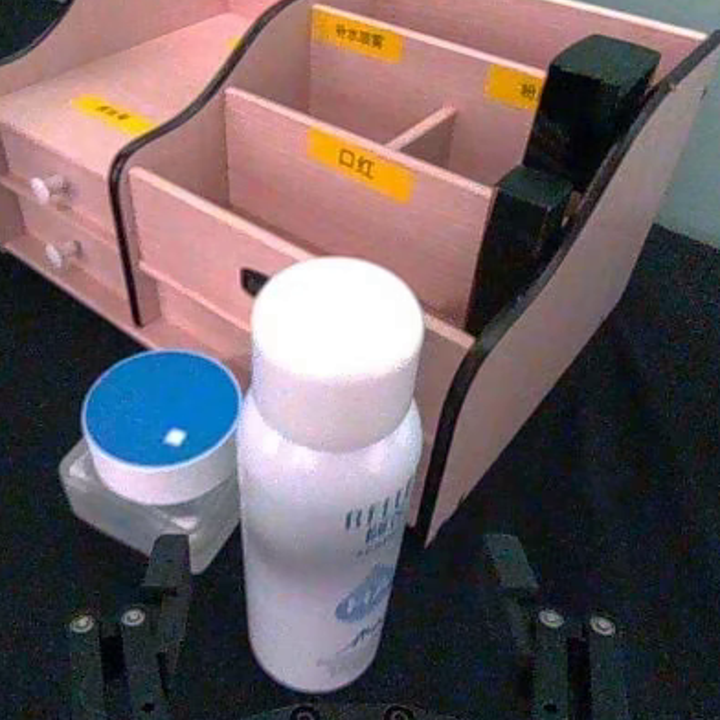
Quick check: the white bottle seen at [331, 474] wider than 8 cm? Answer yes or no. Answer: no
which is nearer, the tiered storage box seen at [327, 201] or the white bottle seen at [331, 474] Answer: the white bottle
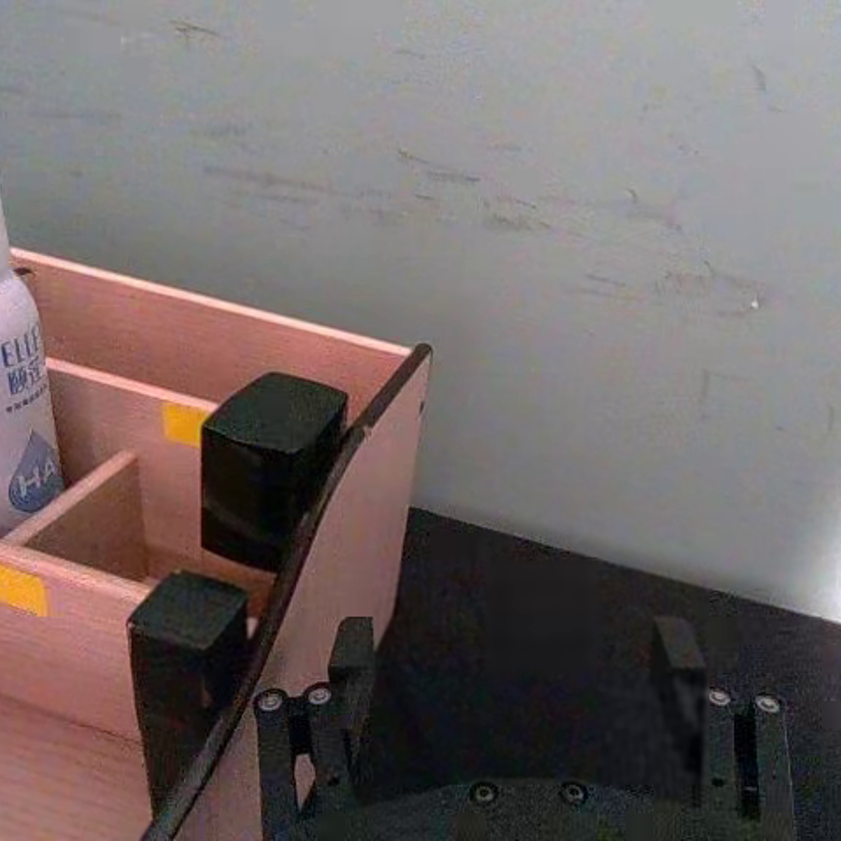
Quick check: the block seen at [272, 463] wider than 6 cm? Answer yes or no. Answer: no
